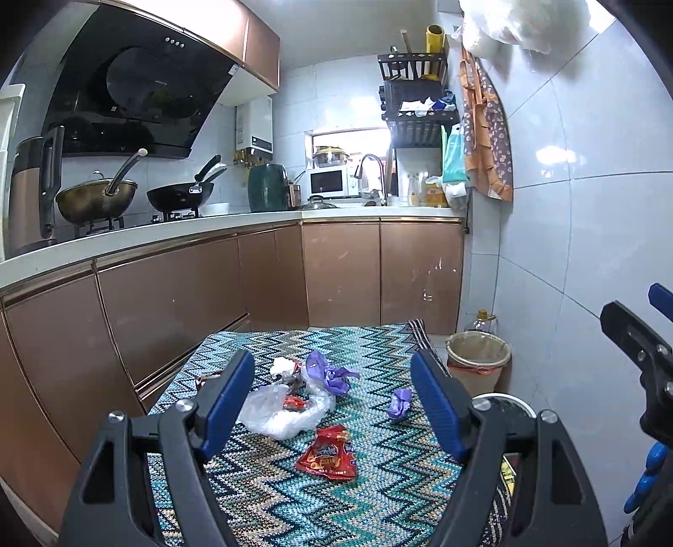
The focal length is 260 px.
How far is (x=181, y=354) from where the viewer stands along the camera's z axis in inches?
25.42

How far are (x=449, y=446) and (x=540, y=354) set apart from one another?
804 millimetres

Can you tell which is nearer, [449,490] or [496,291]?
[449,490]

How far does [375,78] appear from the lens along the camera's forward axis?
1.598 meters

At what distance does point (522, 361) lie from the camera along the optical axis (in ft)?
2.299

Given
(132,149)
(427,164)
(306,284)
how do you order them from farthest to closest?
(427,164) → (306,284) → (132,149)

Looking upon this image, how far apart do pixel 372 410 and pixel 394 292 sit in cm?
106.8

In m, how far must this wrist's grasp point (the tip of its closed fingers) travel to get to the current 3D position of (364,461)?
0.268

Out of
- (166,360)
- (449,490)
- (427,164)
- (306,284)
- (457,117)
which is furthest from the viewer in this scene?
(427,164)

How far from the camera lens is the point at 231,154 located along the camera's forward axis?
1579 millimetres

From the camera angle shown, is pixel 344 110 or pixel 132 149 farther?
pixel 344 110

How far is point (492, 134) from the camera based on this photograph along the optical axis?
777 millimetres

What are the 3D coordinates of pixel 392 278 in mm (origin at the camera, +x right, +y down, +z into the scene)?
(330, -24, 1397)

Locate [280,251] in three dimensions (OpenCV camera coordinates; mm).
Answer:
(-255, -152, 1238)

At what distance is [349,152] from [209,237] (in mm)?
1551

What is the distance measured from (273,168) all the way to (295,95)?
969mm

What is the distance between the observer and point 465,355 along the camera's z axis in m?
1.003

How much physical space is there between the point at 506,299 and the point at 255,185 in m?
1.498

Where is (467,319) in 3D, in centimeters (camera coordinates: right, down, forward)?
(67.5, 18.2, 115.5)

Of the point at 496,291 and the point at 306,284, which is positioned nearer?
the point at 496,291

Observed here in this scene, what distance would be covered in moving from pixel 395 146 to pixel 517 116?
112.8 cm

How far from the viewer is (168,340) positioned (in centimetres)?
60.0

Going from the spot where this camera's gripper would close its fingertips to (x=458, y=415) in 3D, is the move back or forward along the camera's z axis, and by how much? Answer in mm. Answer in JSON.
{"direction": "back", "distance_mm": 60}

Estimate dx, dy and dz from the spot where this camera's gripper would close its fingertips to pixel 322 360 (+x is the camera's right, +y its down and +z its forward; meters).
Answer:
(-0.018, 0.105, 0.320)

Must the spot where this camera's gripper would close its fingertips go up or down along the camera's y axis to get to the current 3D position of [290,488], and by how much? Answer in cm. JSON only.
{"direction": "down", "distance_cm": 22.8}

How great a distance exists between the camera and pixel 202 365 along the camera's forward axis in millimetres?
529

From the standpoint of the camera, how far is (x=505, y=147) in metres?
0.747
